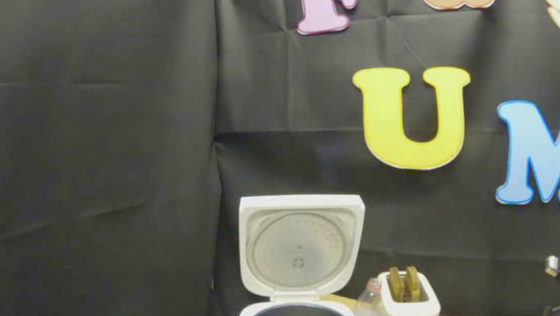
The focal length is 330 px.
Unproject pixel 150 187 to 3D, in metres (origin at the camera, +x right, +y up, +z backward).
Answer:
(-0.399, -0.102, -0.941)

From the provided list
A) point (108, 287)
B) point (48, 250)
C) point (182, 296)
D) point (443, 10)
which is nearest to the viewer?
point (48, 250)

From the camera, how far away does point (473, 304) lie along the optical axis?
31.10 inches

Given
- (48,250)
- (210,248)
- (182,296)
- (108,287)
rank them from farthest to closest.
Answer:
(210,248) → (182,296) → (108,287) → (48,250)

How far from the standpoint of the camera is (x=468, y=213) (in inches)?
32.62

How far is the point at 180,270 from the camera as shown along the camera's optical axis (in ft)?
3.33

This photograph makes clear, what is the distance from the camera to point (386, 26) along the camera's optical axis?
0.96 metres

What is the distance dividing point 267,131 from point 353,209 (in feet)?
1.91

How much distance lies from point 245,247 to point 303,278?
0.16 m

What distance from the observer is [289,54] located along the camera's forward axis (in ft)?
3.65

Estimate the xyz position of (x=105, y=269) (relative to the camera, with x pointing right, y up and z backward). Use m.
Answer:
(-0.488, -0.363, -0.773)

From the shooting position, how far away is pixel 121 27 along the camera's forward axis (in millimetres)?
868

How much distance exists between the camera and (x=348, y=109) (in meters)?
1.01

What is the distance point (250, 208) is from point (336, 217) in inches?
6.88

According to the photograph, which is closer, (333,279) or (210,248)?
(333,279)

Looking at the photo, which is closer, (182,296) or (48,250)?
(48,250)

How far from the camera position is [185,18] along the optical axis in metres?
1.11

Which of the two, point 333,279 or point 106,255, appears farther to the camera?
point 106,255

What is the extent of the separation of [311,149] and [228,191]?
361mm

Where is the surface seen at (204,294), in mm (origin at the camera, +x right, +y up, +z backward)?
(-269, -586, -1103)

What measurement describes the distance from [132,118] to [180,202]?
360mm

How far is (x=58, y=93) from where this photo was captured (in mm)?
691

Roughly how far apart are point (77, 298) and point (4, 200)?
373mm
